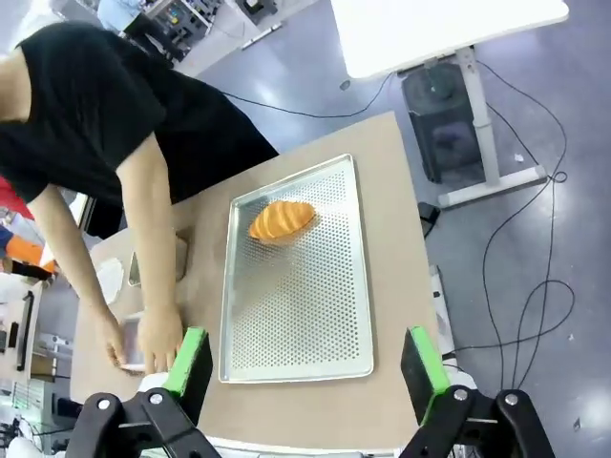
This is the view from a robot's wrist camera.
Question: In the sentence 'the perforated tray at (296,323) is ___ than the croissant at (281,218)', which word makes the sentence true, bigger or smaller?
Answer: bigger

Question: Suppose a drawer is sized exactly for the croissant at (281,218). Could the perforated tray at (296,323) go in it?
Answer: no

